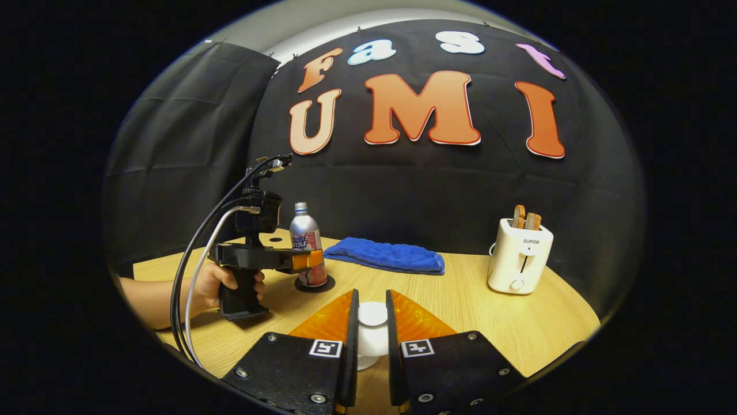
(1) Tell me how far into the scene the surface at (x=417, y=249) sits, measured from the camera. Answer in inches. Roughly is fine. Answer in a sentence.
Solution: The distance from the camera to the surface at (x=417, y=249) is 22in.
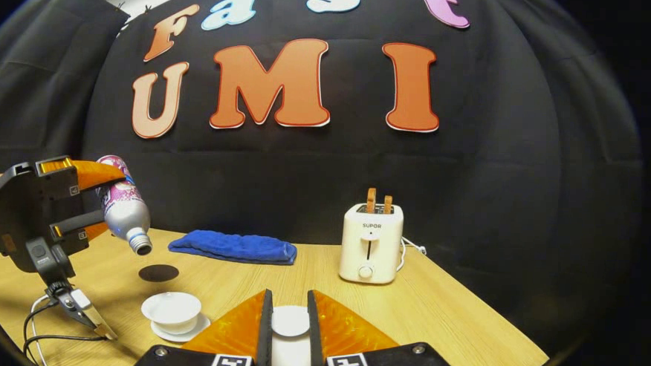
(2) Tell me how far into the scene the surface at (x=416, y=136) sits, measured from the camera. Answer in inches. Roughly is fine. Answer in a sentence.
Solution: The distance from the camera to the surface at (x=416, y=136) is 24in.
